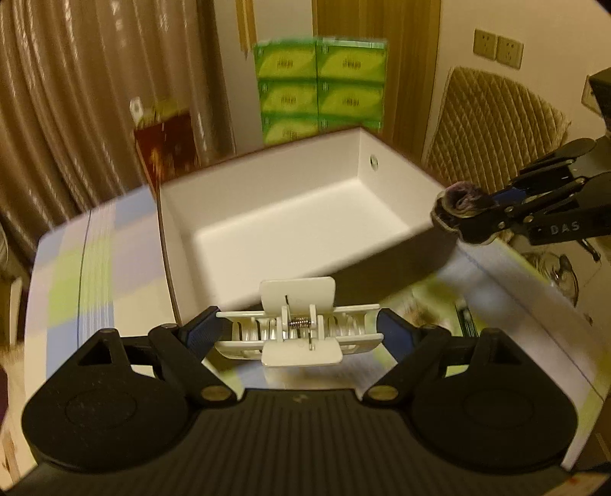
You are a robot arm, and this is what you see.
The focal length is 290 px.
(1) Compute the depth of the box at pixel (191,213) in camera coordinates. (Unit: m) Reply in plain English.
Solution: Its depth is about 0.421 m.
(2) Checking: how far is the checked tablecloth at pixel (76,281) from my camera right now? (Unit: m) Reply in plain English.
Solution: I'd estimate 0.381 m.
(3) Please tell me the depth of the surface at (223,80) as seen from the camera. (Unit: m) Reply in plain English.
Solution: The depth is 1.209 m.
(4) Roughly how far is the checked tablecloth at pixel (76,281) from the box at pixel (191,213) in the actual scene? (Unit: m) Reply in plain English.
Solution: Looks like 0.250 m.
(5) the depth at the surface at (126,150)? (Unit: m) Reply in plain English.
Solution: About 1.209 m.
